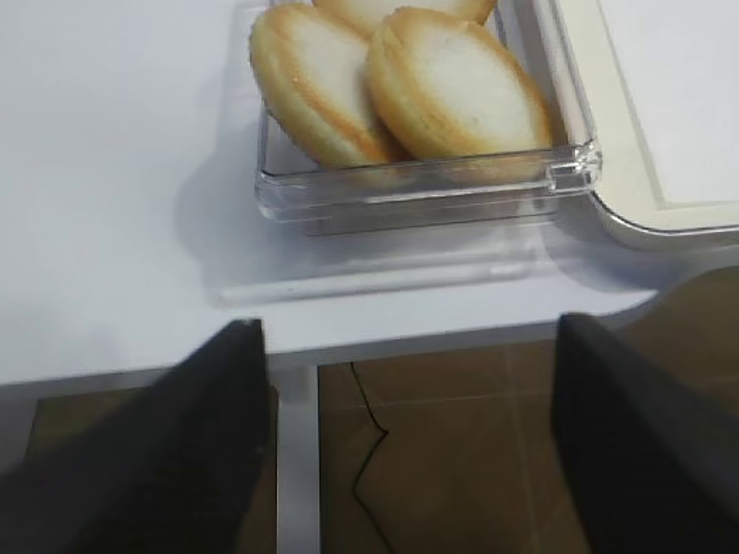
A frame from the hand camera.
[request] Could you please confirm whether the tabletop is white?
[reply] Yes, it is white.
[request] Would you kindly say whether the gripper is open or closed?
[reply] The gripper is open, with a wide gap between its two dark fingers.
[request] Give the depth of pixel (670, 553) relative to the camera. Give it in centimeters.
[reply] 7.5 centimeters
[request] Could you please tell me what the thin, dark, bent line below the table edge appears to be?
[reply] It appears to be a thin black cable on the floor.
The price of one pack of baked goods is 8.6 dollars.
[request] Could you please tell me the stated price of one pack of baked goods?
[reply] 8.6 dollars
